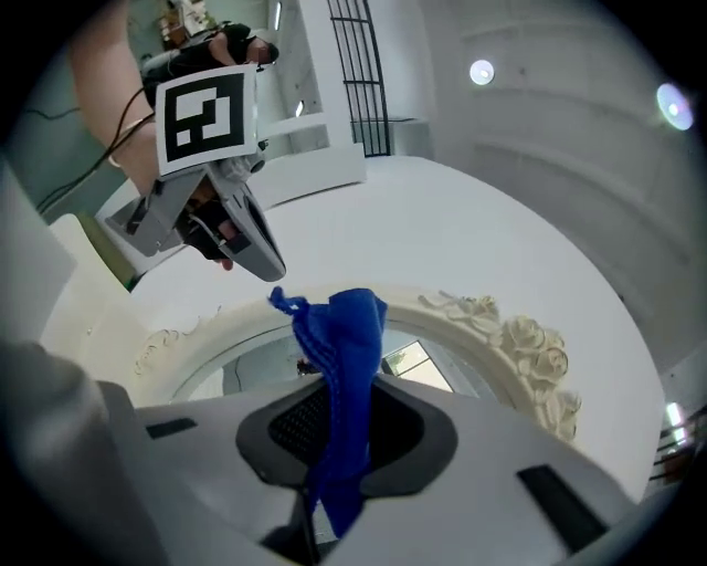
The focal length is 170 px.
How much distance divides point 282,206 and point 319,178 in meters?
0.287

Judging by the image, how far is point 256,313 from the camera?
0.248m

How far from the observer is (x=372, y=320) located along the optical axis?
0.095m

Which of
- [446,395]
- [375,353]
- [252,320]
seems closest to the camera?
[446,395]

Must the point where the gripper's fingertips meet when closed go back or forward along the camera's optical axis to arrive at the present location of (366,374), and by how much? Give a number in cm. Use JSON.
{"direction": "back", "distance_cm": 2.6}

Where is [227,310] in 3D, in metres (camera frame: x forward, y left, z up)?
(0.266, 0.234, -0.043)

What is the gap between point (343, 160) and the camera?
2.911ft

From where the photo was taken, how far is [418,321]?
0.222 metres

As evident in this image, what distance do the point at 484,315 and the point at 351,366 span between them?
0.191 meters

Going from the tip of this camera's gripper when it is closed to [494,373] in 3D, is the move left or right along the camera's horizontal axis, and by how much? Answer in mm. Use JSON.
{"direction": "right", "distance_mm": 184}

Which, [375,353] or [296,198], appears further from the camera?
[296,198]

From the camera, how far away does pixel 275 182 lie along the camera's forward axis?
838 mm

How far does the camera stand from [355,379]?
7.9 cm

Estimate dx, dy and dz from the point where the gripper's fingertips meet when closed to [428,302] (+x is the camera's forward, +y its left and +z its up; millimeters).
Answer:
(109, -109, 32)

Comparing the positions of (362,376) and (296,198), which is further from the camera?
(296,198)

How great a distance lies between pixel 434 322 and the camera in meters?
0.209

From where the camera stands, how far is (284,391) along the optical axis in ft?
0.233

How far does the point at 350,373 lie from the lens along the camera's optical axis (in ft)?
0.263

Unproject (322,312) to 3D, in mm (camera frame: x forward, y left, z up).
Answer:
(100, 19, -15)

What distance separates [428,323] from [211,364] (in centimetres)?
36.0

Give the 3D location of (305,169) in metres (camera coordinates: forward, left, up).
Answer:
(0.851, 0.281, 0.694)

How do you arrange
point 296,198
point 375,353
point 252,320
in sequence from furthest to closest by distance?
point 296,198, point 252,320, point 375,353

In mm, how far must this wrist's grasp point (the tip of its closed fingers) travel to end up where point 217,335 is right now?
250

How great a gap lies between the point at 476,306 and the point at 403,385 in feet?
0.556

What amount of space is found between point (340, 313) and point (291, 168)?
1.068 meters

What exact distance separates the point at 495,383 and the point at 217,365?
1.401 ft

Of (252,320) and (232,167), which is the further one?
(252,320)
